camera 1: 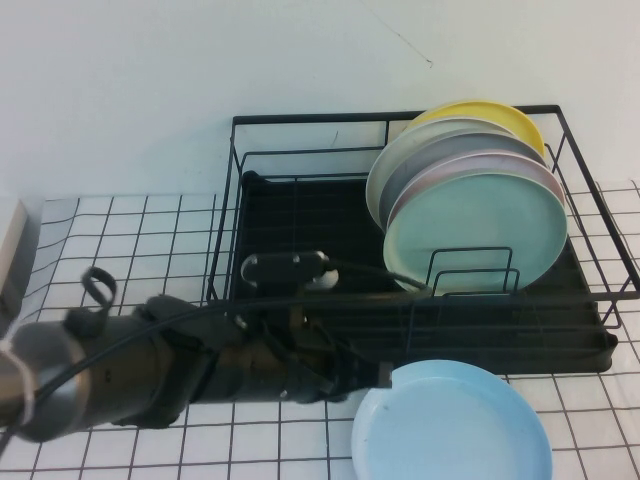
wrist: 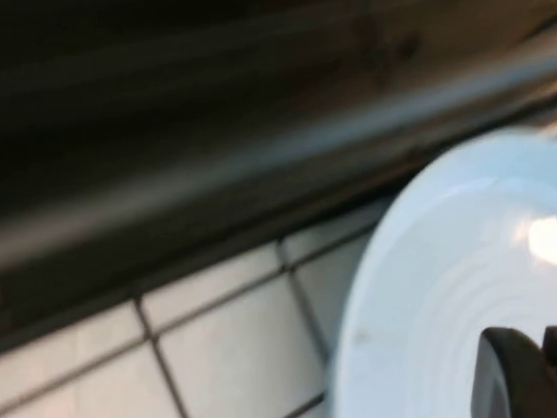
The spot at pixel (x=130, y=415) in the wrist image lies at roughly 8.5 in from the camera.
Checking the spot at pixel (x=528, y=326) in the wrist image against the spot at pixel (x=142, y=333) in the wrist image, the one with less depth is the spot at pixel (x=142, y=333) in the wrist image.
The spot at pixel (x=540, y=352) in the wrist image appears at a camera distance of 4.0 in.
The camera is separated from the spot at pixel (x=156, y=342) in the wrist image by 9.0 in.
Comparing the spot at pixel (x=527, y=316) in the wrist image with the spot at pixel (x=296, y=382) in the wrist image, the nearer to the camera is the spot at pixel (x=296, y=382) in the wrist image.
